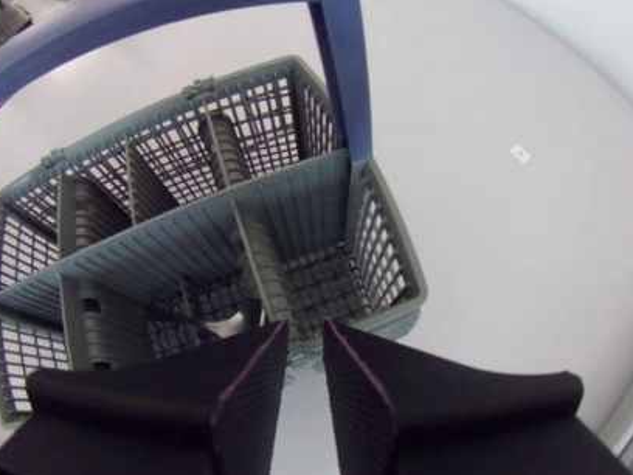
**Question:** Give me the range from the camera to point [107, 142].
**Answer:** 17.7 cm

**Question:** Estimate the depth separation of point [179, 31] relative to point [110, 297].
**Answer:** 21.3 cm

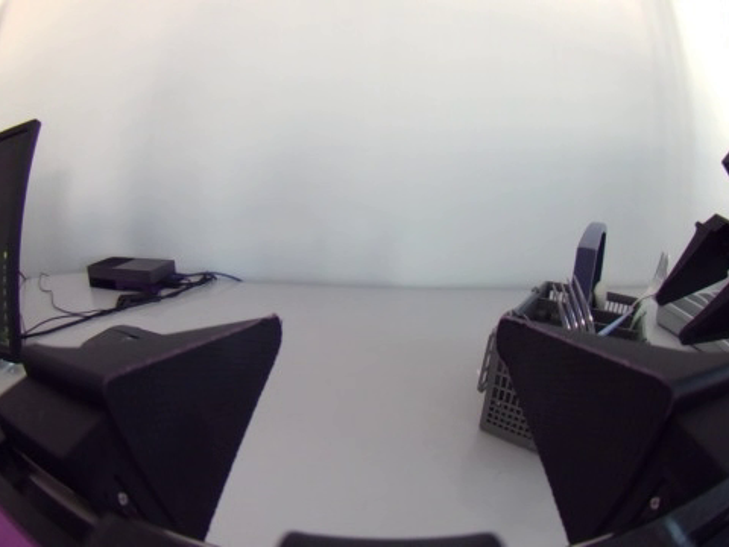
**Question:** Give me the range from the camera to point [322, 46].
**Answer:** 67.9 cm

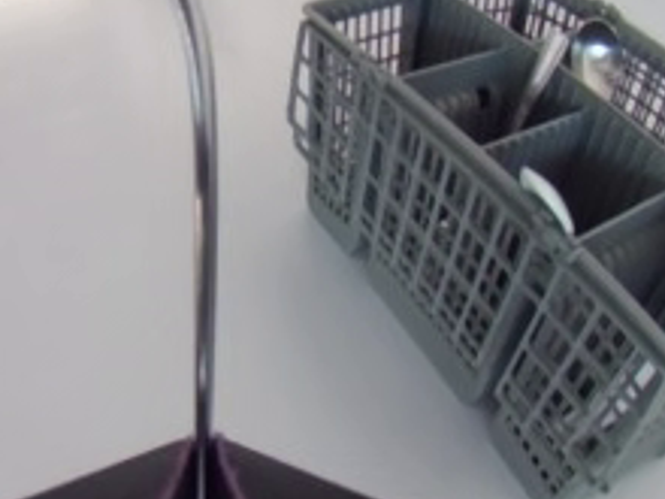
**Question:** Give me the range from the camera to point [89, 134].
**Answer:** 41.1 cm

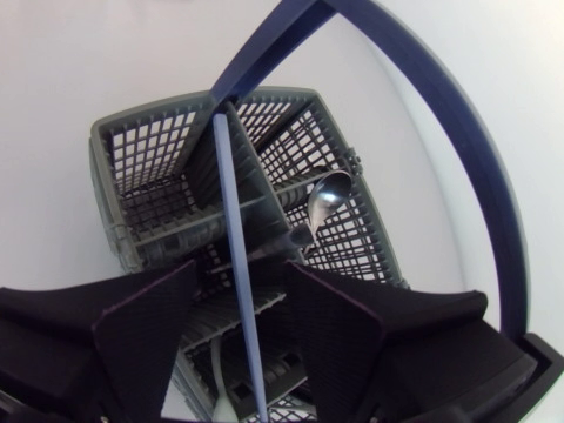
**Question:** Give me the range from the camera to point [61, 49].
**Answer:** 17.9 cm

